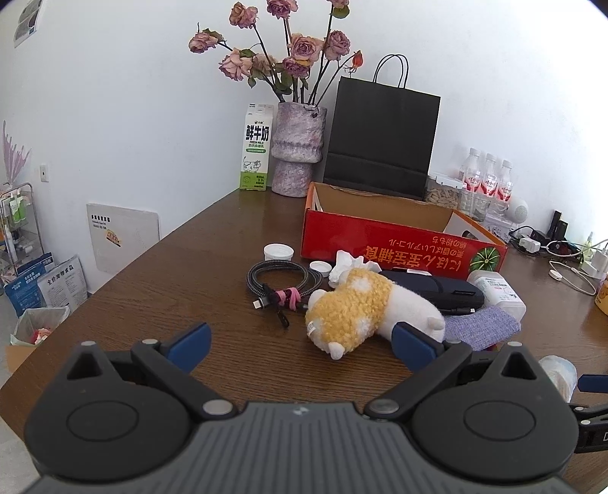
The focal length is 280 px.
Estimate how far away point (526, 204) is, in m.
0.66
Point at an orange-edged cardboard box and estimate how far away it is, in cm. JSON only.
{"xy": [395, 232], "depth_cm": 36.8}
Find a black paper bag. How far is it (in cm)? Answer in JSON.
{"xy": [383, 129], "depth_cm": 61.8}
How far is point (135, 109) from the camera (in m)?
0.78
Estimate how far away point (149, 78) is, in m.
0.73
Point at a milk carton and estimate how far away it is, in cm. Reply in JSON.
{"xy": [258, 121], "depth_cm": 66.5}
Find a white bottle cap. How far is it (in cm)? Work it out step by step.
Location: (273, 251)
Edge pixels: (263, 251), (293, 251)
Size in pixels = 293 − 263 = 30 px
Real size ≈ 4.2 cm
Depth = focal length × real size ÷ size in pixels = 280 × 4.2 ÷ 30 = 39.2 cm
